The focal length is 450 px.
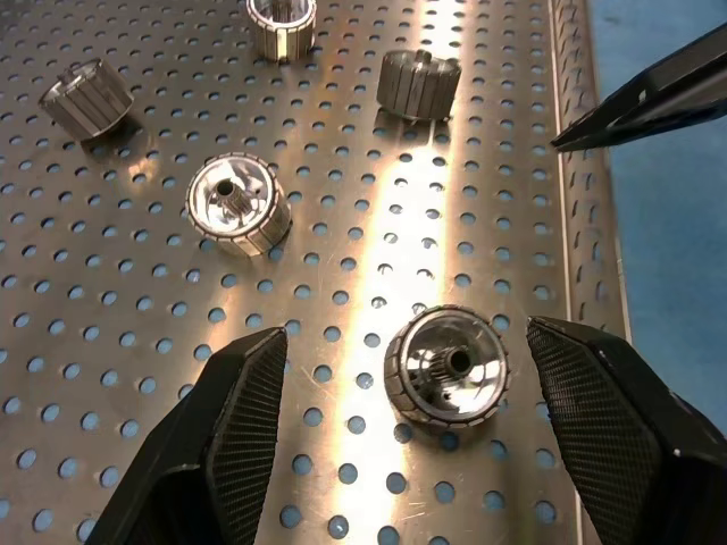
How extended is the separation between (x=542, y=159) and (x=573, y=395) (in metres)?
0.150

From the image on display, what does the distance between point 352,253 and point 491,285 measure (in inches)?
2.22

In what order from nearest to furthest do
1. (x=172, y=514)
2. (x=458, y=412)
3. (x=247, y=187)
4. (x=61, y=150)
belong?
(x=172, y=514) < (x=458, y=412) < (x=247, y=187) < (x=61, y=150)

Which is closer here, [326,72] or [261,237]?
[261,237]

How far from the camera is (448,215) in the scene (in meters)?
0.192

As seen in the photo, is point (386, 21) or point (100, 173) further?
point (386, 21)

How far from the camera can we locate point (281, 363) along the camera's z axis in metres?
0.102

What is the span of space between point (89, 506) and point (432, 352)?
11.7 centimetres

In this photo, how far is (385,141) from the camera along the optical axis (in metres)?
0.213

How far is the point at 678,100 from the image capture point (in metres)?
0.118

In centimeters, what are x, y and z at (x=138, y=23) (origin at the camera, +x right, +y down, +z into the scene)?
(-13.4, -15.0, 26.2)

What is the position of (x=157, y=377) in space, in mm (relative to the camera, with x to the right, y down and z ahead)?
(-73, 36, 157)

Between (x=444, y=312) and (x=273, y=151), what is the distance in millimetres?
119

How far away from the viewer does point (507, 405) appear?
0.498 feet

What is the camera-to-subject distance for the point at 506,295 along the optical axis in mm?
174

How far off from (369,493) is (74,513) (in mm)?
91

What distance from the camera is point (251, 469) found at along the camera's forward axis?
0.077 metres

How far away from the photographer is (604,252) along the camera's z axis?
0.178 m

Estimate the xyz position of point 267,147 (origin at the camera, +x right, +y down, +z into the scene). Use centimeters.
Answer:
(-4.5, -6.1, 21.2)

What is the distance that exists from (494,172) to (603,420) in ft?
0.493

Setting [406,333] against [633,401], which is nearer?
[633,401]

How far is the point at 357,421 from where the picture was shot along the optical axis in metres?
0.151

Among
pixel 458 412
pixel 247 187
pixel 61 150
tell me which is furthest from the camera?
pixel 61 150
